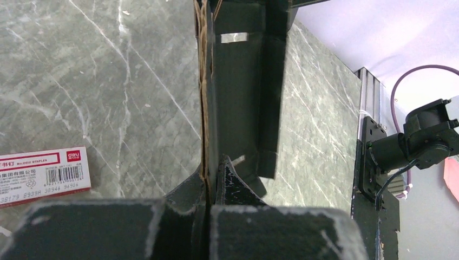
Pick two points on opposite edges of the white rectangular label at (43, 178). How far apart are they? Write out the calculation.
Real size: about 3.7 cm
Opposite edges: (40, 151), (45, 196)
Size in pixels = sqrt((45 - 40)^2 + (196 - 151)^2) = 45 px
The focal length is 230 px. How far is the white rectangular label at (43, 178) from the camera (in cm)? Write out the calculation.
Distance = focal length * real size / size in pixels = 230 * 3.7 / 45 = 18.9 cm
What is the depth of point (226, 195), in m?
0.083
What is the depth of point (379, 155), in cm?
43.9
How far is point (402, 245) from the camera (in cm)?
41.2
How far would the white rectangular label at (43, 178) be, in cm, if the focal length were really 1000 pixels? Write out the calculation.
Distance = focal length * real size / size in pixels = 1000 * 3.7 / 45 = 82.2 cm
